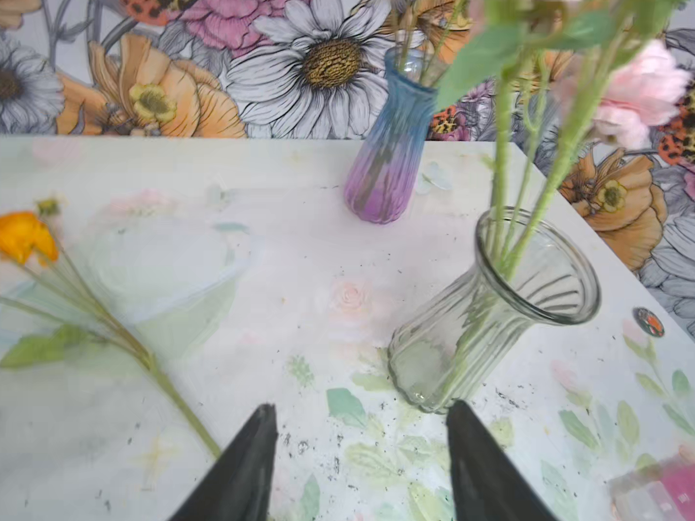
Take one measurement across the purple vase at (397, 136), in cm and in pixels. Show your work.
Actual size: about 7.4 cm
Endpoints: (370, 128), (423, 145)
Size in pixels = sqrt((423 - 370)^2 + (145 - 128)^2) = 56 px
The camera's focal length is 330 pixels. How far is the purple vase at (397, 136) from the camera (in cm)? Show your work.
Depth = focal length * actual size / size in pixels = 330 * 7.4 / 56 = 43.6 cm
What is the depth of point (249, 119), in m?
0.581
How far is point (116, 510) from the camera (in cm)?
25.7
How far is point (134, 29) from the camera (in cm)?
43.5
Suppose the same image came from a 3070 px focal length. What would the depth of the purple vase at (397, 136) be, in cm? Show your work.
Depth = focal length * actual size / size in pixels = 3070 * 7.4 / 56 = 405.7 cm
